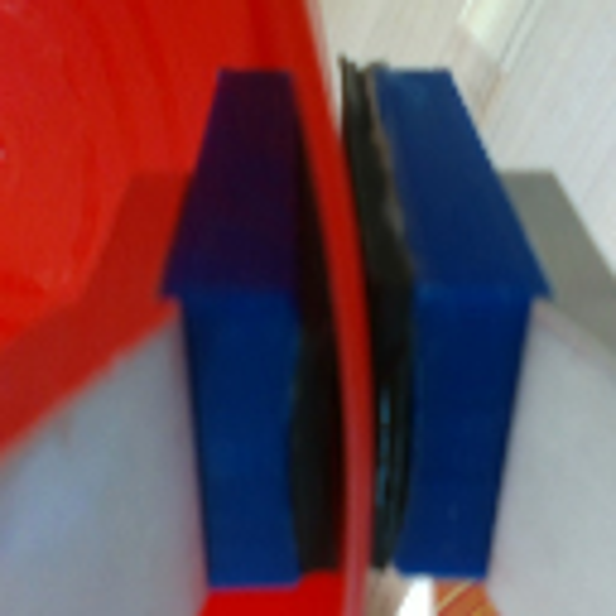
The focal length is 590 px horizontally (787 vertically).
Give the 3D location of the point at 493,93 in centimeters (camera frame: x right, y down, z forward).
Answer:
(9.0, -7.7, 29.1)

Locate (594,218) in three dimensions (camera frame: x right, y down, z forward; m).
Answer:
(0.143, -0.033, 0.301)

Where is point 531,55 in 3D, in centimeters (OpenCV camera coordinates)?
(10.5, -8.9, 28.4)

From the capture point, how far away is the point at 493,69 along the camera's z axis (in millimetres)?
288

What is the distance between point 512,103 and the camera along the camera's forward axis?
0.954ft

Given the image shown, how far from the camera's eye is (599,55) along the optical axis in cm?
27.9

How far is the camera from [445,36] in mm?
289

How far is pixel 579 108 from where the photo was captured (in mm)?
287

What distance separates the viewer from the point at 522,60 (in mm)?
285

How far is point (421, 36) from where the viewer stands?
291mm

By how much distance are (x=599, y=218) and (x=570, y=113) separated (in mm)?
43

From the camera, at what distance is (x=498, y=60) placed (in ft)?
0.941

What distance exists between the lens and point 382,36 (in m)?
0.294
